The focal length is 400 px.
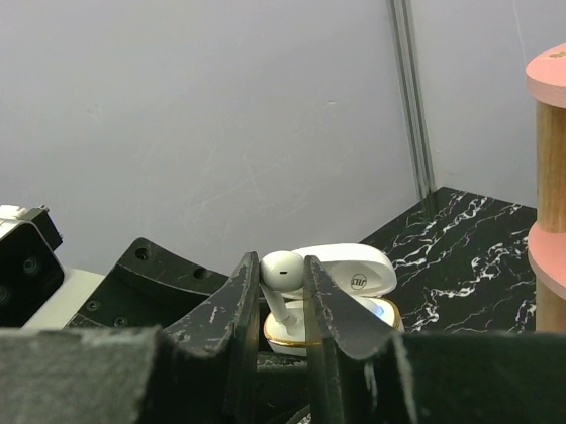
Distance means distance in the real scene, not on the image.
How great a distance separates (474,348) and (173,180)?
2.066 ft

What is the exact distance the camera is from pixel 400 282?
66.9 centimetres

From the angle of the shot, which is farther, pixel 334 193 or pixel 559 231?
pixel 334 193

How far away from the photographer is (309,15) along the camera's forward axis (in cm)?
67.6

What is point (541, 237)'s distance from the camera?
37.9 centimetres

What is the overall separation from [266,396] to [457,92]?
749 mm

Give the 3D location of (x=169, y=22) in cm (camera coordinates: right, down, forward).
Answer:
(-16.4, -27.3, 57.0)

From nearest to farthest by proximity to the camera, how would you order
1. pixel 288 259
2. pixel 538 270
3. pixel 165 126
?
pixel 288 259 → pixel 538 270 → pixel 165 126

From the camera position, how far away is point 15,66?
494mm

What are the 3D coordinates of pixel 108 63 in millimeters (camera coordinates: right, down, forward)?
(-240, -205, 544)

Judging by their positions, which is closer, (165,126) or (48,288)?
(48,288)

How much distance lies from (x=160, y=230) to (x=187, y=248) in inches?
2.29

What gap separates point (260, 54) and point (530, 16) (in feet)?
1.364

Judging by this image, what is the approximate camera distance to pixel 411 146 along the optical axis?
87.6 centimetres

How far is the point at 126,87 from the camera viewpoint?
1.847 ft

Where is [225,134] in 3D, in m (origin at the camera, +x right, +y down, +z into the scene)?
(-0.094, -0.128, 0.655)

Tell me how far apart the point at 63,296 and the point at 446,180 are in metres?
0.846

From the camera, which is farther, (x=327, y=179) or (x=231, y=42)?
(x=327, y=179)

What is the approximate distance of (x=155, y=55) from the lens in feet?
1.873

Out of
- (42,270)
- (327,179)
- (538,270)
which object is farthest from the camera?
(327,179)

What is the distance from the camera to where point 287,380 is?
14.9 cm

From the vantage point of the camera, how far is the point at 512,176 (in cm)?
74.6
